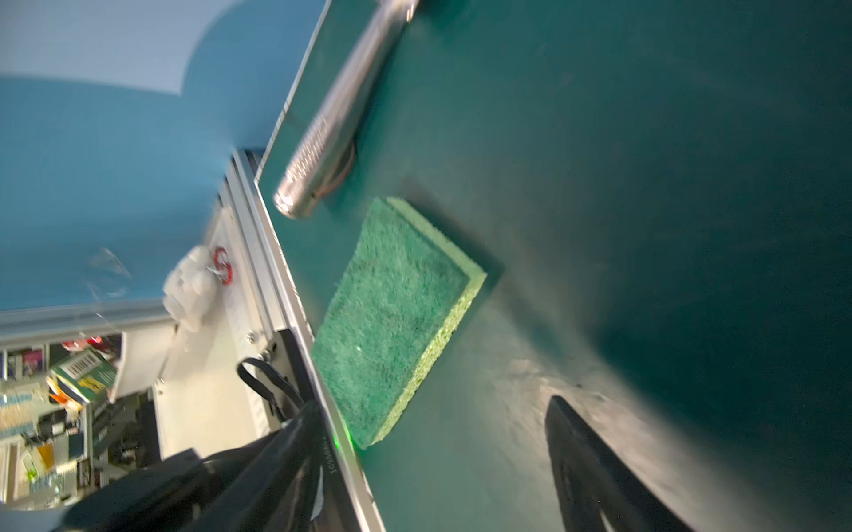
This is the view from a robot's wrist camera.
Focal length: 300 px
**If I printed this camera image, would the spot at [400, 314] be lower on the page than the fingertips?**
No

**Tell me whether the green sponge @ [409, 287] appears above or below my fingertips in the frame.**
Above

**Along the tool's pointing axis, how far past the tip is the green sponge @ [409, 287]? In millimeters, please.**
71 millimeters

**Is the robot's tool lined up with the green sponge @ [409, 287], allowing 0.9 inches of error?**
Yes

